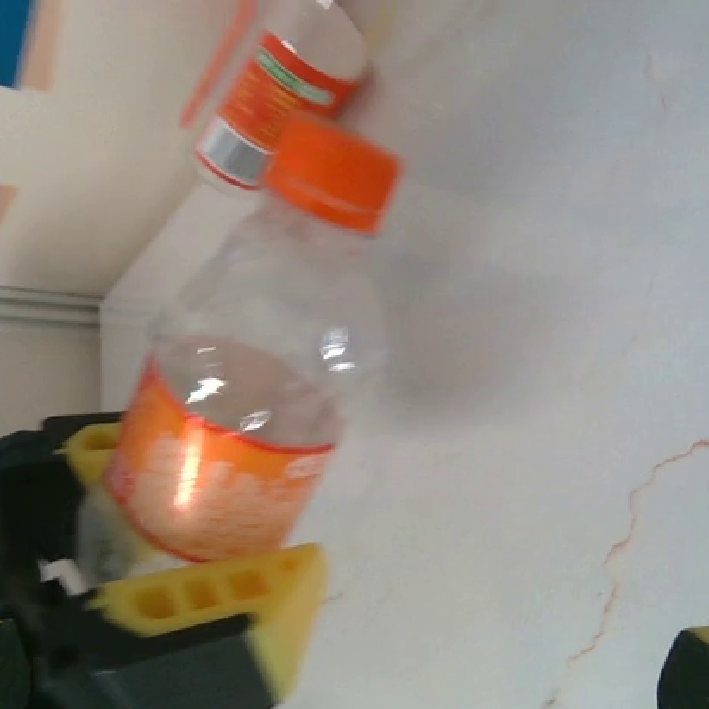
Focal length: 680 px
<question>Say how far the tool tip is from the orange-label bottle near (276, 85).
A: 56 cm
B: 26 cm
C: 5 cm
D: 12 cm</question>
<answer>B</answer>
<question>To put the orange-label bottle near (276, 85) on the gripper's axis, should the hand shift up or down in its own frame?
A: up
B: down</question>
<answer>A</answer>
